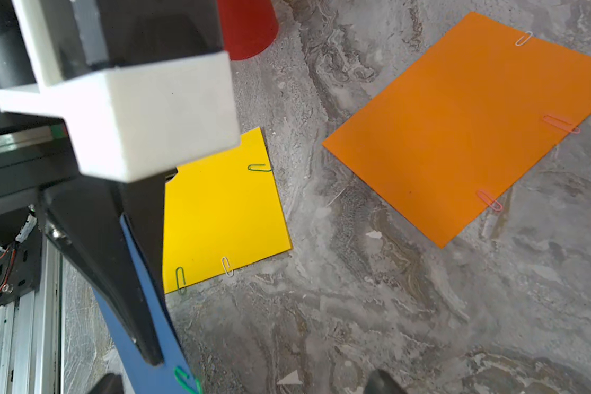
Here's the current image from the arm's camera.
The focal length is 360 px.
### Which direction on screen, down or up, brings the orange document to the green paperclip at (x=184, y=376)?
Down.

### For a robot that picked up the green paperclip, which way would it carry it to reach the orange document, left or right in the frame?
Right.

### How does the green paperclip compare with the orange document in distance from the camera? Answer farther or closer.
Closer.

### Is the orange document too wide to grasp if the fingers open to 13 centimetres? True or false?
True.

